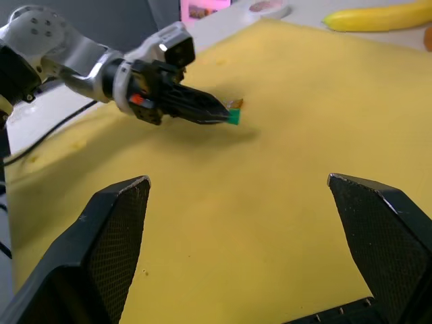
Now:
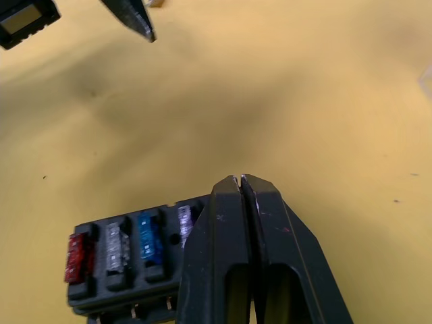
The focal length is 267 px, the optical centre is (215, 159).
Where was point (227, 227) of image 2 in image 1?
on the gripper
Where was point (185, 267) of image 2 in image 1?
on the gripper
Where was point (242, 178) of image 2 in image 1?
on the gripper
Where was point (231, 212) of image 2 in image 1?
on the gripper
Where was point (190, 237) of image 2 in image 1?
on the gripper
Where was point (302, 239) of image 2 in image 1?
on the gripper
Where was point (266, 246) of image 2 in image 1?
on the gripper
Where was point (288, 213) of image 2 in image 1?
on the gripper
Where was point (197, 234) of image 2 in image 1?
on the gripper
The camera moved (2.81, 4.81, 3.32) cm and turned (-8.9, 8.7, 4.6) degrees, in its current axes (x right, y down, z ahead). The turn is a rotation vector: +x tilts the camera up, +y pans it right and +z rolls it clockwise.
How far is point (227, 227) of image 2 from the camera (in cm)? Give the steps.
Same point in image 1: it moves with the camera, so can't triangulate
Estimated depth: about 6.5 cm
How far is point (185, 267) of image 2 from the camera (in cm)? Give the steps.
Same point in image 1: it moves with the camera, so can't triangulate
Estimated depth: about 5.9 cm
